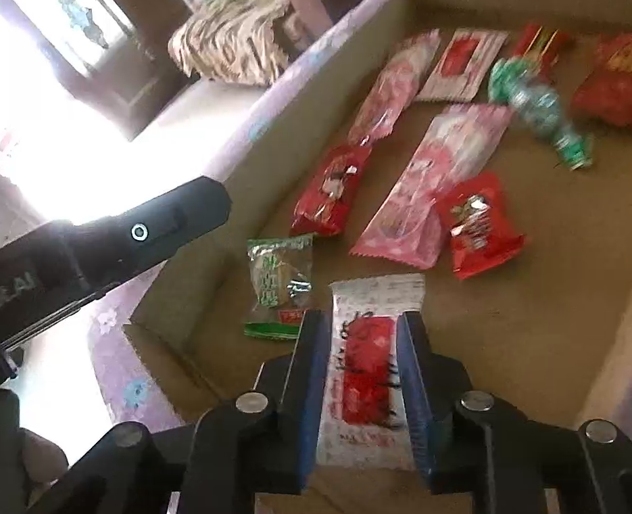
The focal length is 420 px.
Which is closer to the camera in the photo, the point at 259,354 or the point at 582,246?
the point at 582,246

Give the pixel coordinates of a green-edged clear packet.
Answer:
(280, 284)

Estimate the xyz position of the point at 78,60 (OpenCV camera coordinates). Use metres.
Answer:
(-1.683, -1.289, 2.306)

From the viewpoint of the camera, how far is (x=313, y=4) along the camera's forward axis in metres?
1.210

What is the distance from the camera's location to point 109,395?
0.238m

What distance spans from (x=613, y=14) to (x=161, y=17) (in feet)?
10.309

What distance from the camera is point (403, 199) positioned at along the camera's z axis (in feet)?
0.593

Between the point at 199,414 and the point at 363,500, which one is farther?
the point at 199,414

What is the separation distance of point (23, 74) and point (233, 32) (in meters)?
1.748

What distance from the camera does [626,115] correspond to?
14.3 cm

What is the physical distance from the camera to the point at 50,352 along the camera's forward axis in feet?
6.361

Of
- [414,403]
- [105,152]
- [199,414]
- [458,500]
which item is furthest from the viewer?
[105,152]

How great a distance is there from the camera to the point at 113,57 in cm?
245.7

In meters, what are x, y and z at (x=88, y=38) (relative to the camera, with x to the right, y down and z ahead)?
(-1.626, -1.439, 2.280)

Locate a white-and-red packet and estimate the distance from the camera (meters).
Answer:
(368, 379), 0.147 meters

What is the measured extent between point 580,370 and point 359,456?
0.084m

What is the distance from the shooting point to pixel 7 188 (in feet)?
7.992

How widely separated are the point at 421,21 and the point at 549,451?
295 millimetres

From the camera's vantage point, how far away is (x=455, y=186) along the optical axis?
0.551ft
